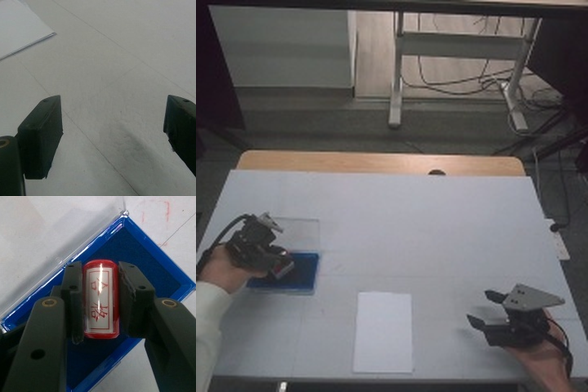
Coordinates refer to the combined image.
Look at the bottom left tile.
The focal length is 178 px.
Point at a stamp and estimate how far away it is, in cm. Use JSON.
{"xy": [100, 298], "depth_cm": 10.3}
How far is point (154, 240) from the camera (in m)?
0.158
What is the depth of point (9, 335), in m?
0.073
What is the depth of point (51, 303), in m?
0.082
